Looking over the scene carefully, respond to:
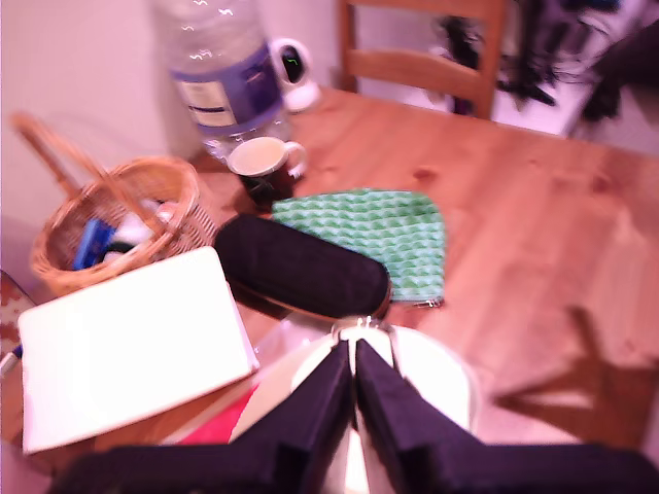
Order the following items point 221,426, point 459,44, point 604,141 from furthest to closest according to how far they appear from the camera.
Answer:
point 604,141
point 459,44
point 221,426

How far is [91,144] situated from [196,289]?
34.1cm

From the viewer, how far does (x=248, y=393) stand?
1.655ft

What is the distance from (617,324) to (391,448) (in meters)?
0.501

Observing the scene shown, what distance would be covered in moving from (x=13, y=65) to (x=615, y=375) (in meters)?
0.753

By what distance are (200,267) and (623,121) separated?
1715mm

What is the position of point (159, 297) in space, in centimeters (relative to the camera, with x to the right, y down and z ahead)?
(-18.7, 4.8, 49.2)

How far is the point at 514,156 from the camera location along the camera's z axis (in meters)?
0.689

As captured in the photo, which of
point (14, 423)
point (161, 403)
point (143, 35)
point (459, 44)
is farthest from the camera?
point (459, 44)

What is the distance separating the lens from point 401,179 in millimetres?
699

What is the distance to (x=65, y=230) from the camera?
0.595 meters

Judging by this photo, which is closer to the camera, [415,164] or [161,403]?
[161,403]

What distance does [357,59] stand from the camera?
0.940 m

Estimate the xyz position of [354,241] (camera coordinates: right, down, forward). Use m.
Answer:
(0.023, -0.014, 0.597)

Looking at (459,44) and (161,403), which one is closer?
(161,403)

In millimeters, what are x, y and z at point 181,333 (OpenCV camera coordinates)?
(-158, 83, 478)

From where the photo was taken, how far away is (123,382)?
463mm

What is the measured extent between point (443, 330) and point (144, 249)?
1.123 feet

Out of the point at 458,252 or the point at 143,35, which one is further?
the point at 143,35

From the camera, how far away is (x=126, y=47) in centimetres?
66.8

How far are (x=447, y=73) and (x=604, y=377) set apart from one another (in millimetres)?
594

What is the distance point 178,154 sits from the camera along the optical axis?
0.813 meters

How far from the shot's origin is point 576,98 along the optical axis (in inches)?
51.40
